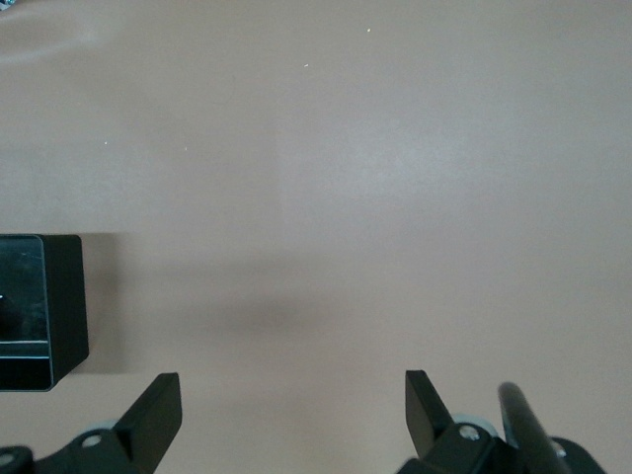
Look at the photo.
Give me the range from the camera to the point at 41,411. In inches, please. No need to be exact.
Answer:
Approximately 27 inches
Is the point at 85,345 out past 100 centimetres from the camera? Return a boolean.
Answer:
False
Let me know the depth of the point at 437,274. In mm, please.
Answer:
Approximately 636 millimetres
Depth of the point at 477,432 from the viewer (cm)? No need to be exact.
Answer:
Approximately 10 centimetres
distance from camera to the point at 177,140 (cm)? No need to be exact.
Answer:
Approximately 63 centimetres
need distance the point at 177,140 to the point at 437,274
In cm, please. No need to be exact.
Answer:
Approximately 49 centimetres
